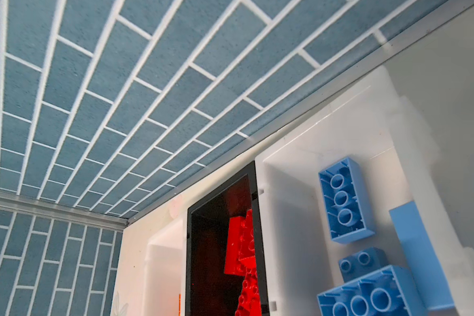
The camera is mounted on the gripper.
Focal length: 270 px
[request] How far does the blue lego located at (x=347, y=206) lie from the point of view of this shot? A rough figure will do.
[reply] ~9 in
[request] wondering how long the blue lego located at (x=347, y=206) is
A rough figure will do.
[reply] ~3 in
